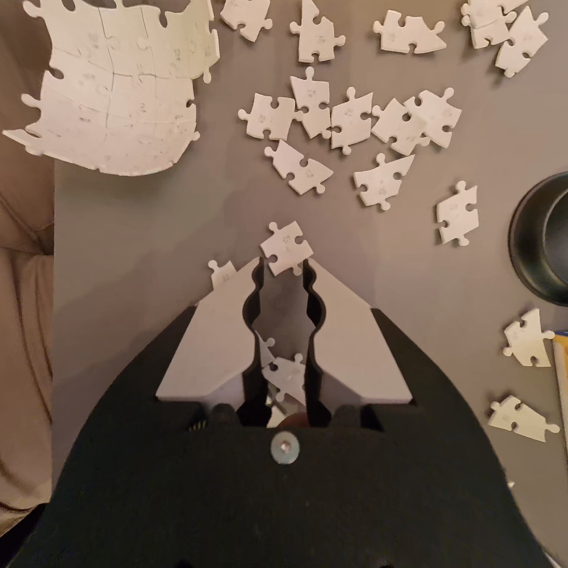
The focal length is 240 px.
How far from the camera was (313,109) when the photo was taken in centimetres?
15.7

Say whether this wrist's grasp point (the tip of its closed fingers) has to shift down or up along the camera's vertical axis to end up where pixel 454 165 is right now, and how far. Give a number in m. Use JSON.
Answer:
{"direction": "up", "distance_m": 0.065}

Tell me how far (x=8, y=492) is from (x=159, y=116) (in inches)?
12.49

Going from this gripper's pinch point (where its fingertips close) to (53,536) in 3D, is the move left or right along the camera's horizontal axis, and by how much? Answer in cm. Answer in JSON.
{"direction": "left", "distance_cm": 4.0}

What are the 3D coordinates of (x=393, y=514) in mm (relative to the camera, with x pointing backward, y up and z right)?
(-41, -40, 19)

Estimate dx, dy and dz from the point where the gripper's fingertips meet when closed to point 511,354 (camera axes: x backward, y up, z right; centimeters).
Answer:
(-1.2, -6.4, 15.7)

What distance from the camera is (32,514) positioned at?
28.7 cm

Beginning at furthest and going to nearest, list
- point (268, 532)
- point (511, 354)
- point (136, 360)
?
point (511, 354), point (136, 360), point (268, 532)

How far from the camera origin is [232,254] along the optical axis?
162 millimetres

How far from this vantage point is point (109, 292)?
161 mm

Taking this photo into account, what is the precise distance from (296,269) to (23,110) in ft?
0.877

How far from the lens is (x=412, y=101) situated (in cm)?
15.6

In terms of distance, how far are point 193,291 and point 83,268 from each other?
0.075m

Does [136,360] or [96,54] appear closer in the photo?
[136,360]

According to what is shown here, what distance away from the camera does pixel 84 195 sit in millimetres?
159

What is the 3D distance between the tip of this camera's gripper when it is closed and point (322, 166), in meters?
0.068

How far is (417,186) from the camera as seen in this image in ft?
0.530

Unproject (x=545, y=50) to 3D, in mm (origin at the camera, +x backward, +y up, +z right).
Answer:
(-159, 156, 175)

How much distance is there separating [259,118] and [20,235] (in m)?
0.254

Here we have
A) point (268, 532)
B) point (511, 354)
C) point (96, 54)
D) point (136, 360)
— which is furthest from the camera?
point (511, 354)

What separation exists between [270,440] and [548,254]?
205mm

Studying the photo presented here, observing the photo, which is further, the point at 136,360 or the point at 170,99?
the point at 170,99

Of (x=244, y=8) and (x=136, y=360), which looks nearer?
(x=136, y=360)

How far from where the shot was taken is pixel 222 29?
0.157 m

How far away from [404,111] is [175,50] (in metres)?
0.148

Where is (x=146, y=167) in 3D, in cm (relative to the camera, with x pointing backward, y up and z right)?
(-13.4, 6.6, -7.7)

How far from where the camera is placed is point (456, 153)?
6.34 inches
